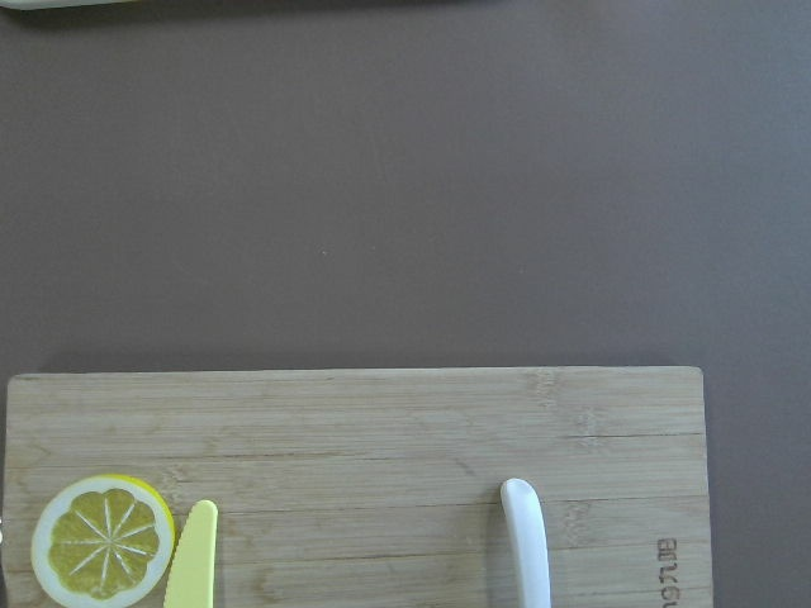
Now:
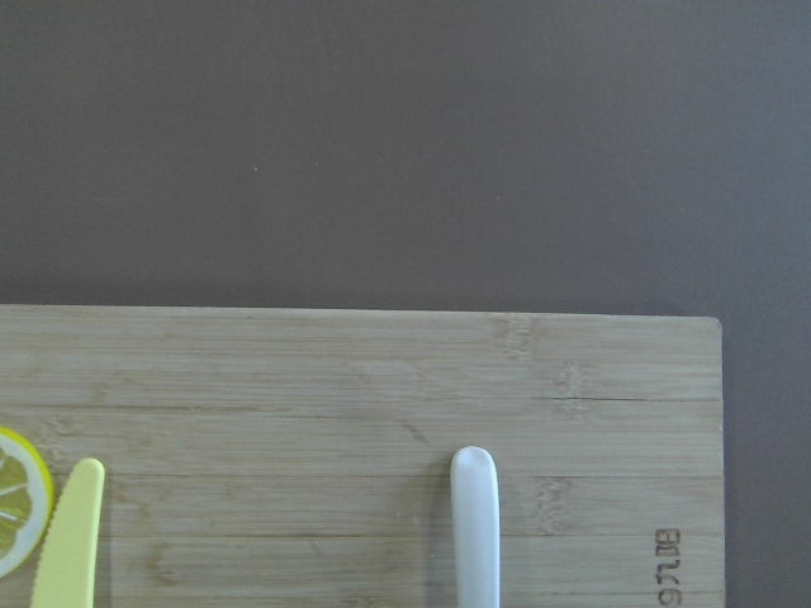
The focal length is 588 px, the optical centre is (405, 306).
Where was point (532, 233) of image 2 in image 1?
[550, 301]
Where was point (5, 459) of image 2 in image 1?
[135, 503]
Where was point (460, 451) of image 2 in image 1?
[506, 483]
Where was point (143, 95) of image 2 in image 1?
[231, 194]
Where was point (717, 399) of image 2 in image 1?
[701, 433]
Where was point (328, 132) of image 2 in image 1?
[384, 222]
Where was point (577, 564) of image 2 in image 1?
[597, 570]
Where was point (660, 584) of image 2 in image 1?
[663, 583]
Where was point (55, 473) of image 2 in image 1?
[175, 513]
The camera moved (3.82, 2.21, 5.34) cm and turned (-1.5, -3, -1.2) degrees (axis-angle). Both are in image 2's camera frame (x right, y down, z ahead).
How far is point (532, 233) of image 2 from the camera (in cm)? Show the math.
Match in image 1: (550, 301)
Lens distortion: small
Corrected for the turn = (550, 301) rotated by (1.5, 3, 1.2) degrees = (583, 289)
Disparity in y = 289 − 233 = 56 px
Pixels from centre = 289 − 306 = -17 px
Depth = (focal length × move down − pixels from centre × move ahead) ÷ disparity = (588 × 2.21 − (-17) × 5.34) ÷ 56 = (1299.48 − (-90.78)) ÷ 56 = 1390.26 ÷ 56 = 24.8 cm
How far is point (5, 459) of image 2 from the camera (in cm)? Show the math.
Match in image 1: (135, 503)
Lens distortion: small
Corrected for the turn = (135, 503) rotated by (1.5, 3, 1.2) degrees = (170, 477)
Disparity in x = 170 − 5 = 165 px
Pixels from centre = 170 − 405 = -235 px
Depth = (focal length × move right − pixels from centre × move ahead) ÷ disparity = (588 × 3.82 − (-235) × 5.34) ÷ 165 = (2246.16 − (-1254.9)) ÷ 165 = 3501.06 ÷ 165 = 21.2 cm
